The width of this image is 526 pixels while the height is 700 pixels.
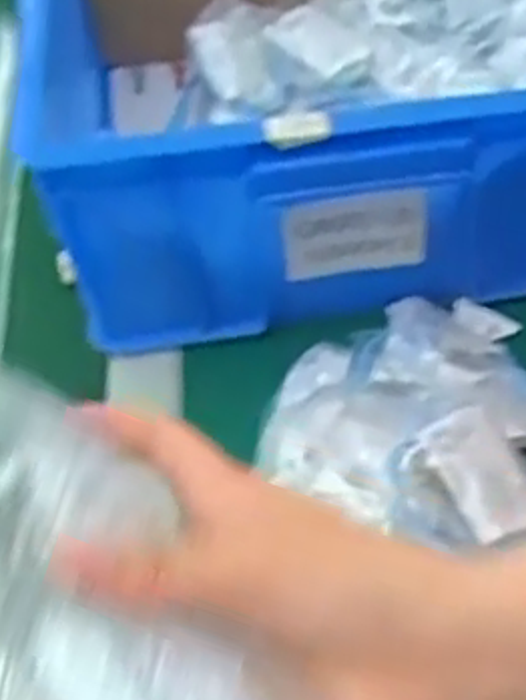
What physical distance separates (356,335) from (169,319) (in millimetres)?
110

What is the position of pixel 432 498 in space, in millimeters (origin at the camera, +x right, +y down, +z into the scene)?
(83, 73, 547)

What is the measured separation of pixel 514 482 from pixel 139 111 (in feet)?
1.31

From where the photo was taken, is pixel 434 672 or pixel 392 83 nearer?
pixel 434 672

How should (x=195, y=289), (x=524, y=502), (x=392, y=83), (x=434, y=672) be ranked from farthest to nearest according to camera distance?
(x=392, y=83) → (x=195, y=289) → (x=524, y=502) → (x=434, y=672)

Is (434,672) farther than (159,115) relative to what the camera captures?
No

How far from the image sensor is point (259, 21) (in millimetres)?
766

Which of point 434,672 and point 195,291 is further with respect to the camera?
point 195,291

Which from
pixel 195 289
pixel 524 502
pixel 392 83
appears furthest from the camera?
pixel 392 83

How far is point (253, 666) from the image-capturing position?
28.7 cm

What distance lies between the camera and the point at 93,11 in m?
0.79

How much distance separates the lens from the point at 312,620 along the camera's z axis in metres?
0.29

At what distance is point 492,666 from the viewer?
0.29 meters

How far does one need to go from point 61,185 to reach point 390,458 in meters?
0.21

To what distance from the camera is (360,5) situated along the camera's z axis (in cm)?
78.9

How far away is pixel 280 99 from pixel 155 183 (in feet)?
0.60

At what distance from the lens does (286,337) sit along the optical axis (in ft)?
2.29

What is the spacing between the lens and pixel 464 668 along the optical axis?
293 mm

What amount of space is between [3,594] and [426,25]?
0.58m

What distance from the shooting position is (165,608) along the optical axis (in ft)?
0.94

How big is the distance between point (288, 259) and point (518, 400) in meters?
0.15

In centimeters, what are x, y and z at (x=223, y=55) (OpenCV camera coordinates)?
(-2.5, -19.4, 75.7)

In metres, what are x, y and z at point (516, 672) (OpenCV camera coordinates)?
(0.067, 0.086, 0.294)
